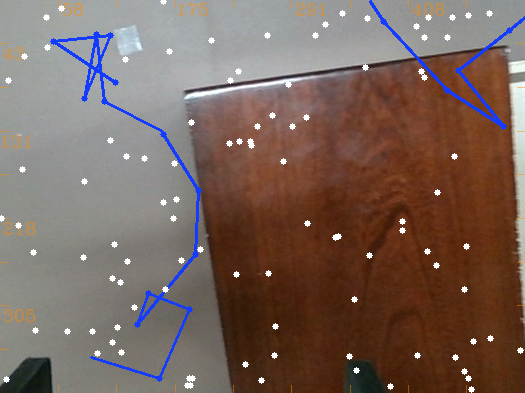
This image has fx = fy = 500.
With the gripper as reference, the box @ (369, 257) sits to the right.
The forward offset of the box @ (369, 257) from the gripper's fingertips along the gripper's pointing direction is twenty-four centimetres.
